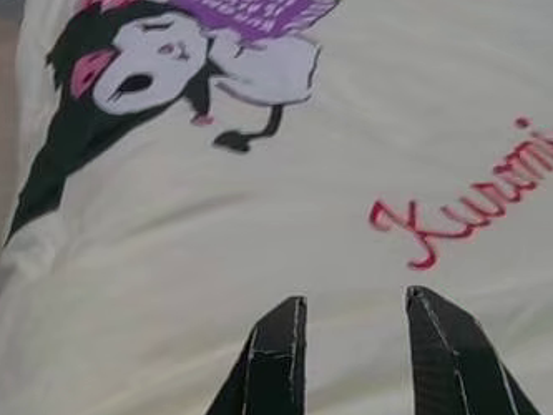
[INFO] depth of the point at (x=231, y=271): 296 millimeters.
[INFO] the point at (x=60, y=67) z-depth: 459 millimeters.
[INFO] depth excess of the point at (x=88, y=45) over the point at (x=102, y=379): 166 millimeters.
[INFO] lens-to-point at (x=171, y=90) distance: 379 millimeters.
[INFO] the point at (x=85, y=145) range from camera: 376 millimeters.
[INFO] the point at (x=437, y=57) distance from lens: 398 millimeters.
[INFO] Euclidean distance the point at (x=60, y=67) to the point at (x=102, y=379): 261 millimeters.
